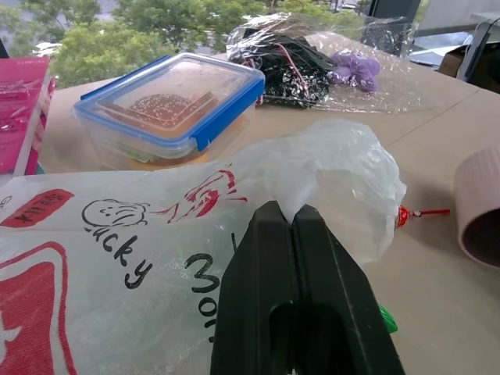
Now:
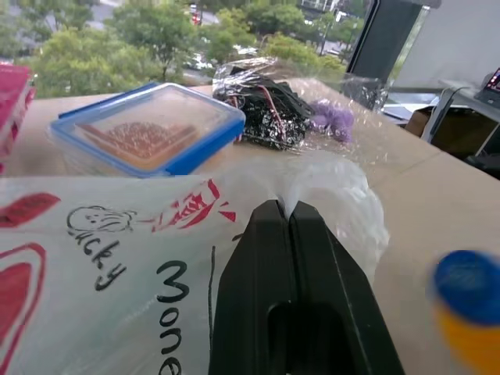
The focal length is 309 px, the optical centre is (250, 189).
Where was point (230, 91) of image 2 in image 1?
[246, 53]
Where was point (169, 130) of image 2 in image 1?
[190, 98]
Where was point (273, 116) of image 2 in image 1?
[293, 73]
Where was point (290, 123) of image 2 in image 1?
[311, 78]
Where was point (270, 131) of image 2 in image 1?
[292, 89]
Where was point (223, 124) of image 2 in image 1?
[242, 86]
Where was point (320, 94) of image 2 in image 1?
[340, 45]
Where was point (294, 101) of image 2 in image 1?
[313, 54]
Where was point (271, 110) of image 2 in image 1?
[290, 67]
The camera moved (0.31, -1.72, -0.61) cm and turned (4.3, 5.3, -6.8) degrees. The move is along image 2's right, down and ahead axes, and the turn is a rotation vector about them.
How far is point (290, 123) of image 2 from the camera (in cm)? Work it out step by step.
Match in image 1: (311, 78)
Lens distortion: small
Corrected for the turn = (311, 78) rotated by (-4.3, -5.3, 6.8) degrees = (292, 111)
Shift in y = 111 - 123 = -12 px
Pixels from centre = 111 - 189 = -78 px
Depth = (focal length × move down - pixels from centre × move ahead) / shift = (309 × (-1.72) - (-78) × (-0.61)) / (-12) = (-531.48 - 47.58) / (-12) = -579.06 / (-12) = 48.3 cm
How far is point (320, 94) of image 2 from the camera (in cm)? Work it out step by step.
Match in image 1: (340, 45)
Lens distortion: small
Corrected for the turn = (340, 45) rotated by (-4.3, -5.3, 6.8) degrees = (322, 85)
Shift in y = 85 - 94 = -9 px, too small to triangulate
Depth by eye ≈ 56.1 cm
